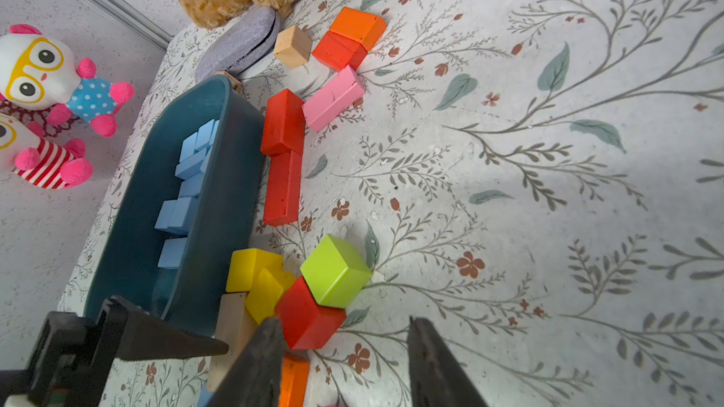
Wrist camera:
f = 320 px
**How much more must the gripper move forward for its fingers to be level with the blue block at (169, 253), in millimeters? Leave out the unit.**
193

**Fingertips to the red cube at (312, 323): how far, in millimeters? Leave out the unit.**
112

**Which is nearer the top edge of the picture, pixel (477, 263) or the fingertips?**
pixel (477, 263)

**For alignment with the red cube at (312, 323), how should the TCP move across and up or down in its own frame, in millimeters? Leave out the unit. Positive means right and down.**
(-22, 85)

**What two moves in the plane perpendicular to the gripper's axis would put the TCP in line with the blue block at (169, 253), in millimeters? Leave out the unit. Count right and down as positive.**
(-187, 147)

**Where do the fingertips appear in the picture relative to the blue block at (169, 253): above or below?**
below

